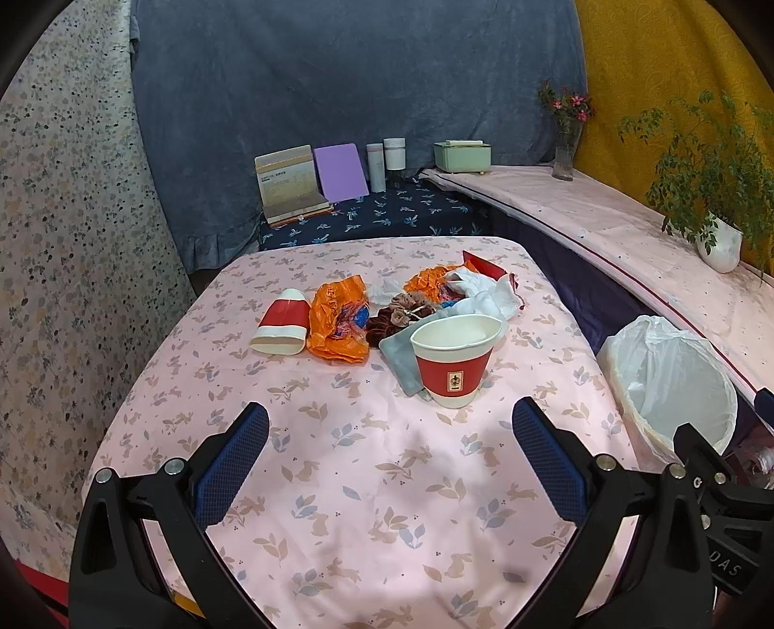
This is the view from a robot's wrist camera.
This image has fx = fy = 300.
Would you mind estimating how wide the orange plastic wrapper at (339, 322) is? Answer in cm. 8.0 centimeters.
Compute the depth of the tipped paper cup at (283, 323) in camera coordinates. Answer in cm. 36.7 centimeters.
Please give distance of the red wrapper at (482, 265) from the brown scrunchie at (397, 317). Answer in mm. 176 millimeters.
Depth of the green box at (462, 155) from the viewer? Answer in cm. 93.0 centimeters.
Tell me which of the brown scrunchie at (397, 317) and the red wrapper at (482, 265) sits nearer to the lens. The brown scrunchie.
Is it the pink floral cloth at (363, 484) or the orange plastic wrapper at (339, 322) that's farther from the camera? The orange plastic wrapper.
